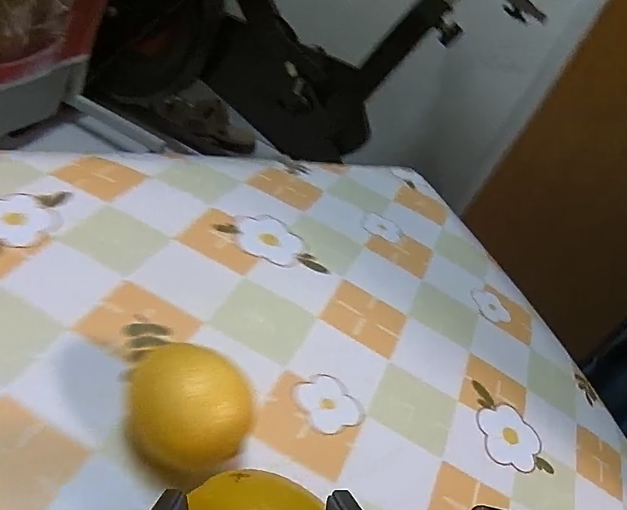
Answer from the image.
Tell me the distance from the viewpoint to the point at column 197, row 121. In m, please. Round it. 1.34 m.
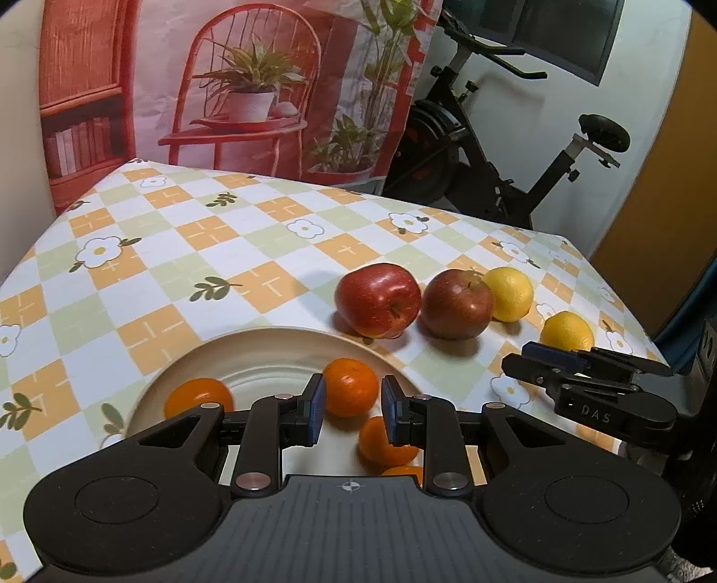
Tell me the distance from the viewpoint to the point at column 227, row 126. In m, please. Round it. 0.72 m.
